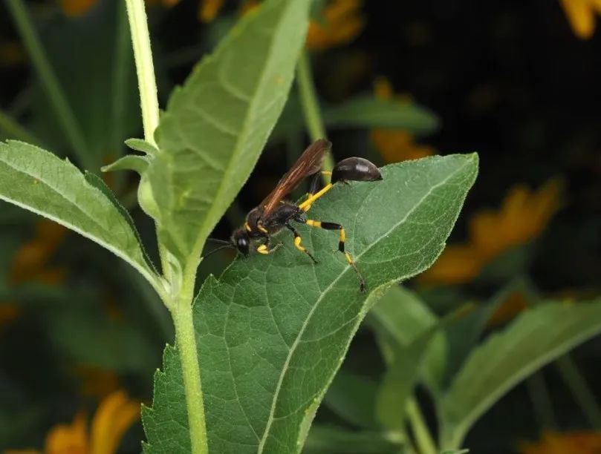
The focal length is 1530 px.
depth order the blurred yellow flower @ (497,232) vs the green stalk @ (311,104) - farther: The blurred yellow flower
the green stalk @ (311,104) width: 0.3 centimeters
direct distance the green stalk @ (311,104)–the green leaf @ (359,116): 5.8 centimeters
